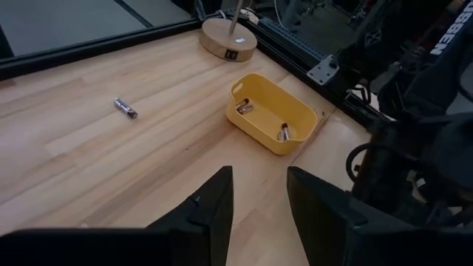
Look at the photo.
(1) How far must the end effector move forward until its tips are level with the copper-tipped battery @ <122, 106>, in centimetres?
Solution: 27 cm.
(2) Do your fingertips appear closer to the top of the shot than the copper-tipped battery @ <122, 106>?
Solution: No.
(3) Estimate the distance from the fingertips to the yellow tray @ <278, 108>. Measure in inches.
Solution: 15 in.
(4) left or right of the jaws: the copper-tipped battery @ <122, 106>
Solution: Left.
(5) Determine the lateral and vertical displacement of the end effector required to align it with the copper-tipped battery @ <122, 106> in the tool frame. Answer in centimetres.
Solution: Left 19 cm; down 3 cm.
